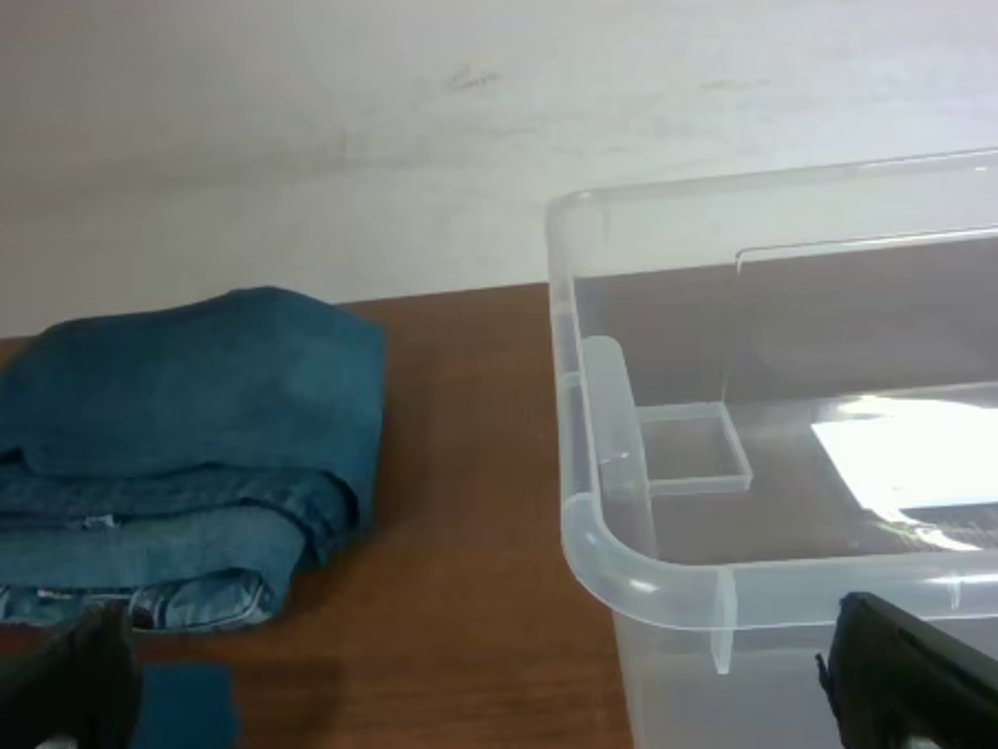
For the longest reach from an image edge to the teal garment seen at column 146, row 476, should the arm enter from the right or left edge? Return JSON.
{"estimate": "right"}
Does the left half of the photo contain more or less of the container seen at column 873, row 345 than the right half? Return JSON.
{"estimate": "less"}
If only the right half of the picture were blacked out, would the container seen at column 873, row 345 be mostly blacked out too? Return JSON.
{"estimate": "yes"}
